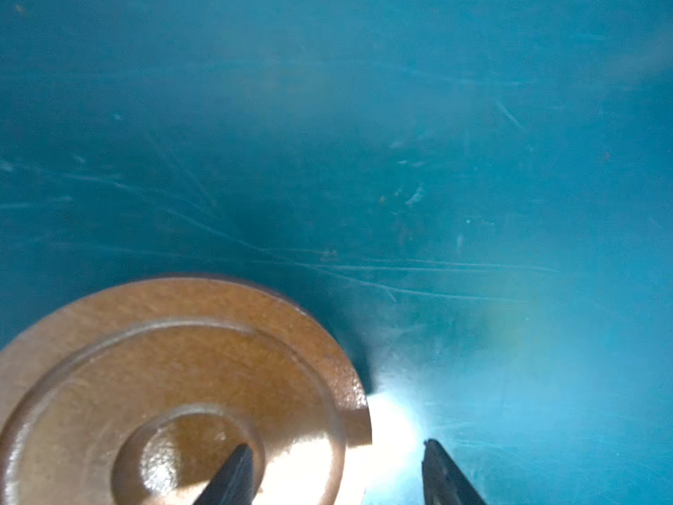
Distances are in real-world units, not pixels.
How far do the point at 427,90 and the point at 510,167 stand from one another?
41mm

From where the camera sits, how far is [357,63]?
0.094 meters

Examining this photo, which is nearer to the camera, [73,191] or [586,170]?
[73,191]

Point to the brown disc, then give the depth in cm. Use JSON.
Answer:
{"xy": [146, 381], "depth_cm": 7.6}

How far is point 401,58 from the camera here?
3.82 inches

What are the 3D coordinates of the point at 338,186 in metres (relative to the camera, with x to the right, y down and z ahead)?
(0.000, -0.018, 0.095)

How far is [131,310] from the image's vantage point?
0.072 meters

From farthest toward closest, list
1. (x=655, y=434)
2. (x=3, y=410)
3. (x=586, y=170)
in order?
(x=655, y=434) > (x=586, y=170) > (x=3, y=410)

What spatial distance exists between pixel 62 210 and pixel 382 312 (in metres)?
0.093

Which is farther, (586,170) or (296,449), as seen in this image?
(586,170)

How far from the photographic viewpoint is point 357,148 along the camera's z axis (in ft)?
0.314

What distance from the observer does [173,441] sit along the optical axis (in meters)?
0.078

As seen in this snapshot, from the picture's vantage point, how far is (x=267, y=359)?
0.083 m

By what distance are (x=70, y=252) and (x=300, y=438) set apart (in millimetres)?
77

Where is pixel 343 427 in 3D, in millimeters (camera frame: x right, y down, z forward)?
(2, 50, 89)

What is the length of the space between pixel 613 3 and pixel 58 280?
196 millimetres

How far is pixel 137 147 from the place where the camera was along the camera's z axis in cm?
8.0

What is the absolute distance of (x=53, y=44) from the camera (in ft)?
0.245
